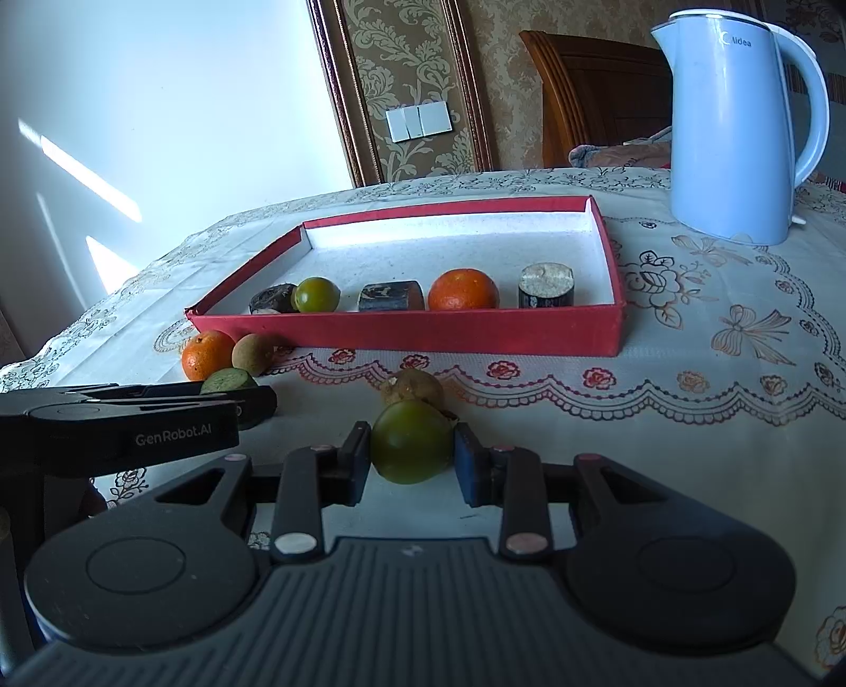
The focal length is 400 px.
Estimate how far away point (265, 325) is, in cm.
26.4
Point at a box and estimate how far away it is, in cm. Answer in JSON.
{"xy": [497, 237], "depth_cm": 35.3}
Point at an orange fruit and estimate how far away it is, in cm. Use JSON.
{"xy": [207, 354], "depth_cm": 24.4}
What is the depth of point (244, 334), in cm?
28.0
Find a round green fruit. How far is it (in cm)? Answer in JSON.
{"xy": [410, 437], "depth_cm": 12.8}
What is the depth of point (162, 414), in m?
0.119
